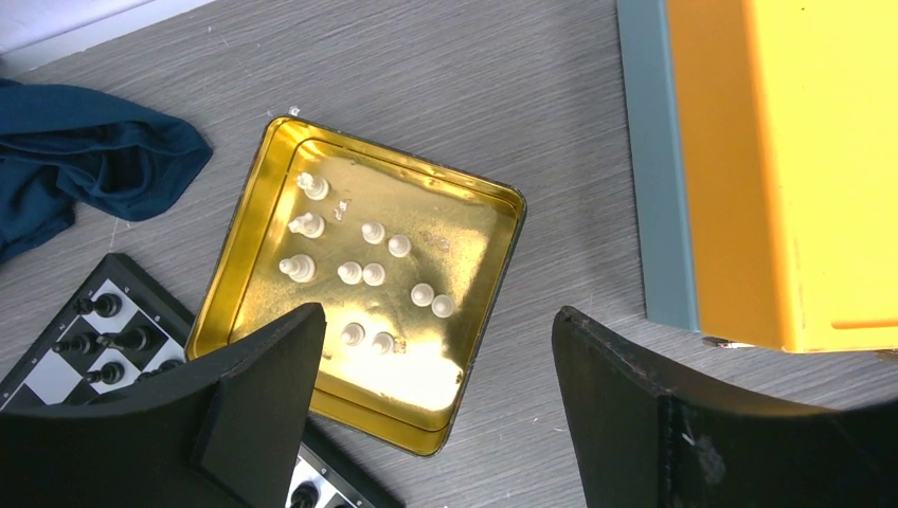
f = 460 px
**How far are the pincers' tips from the small square chessboard near (113,339) (millimetres)?**
~261 mm

**Is the gripper more to the left than the gold tray near (391,394) is?**
no

**How far to go forward till I'm level with the gold tray near (391,394) (millimetres)?**
~52 mm

